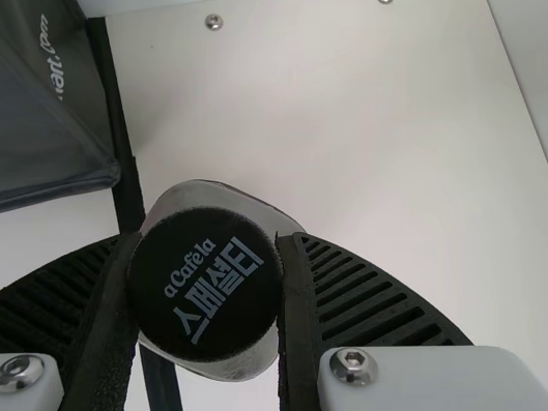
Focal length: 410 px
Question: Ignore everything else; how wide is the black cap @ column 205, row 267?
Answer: I'd put it at 1.4 in.

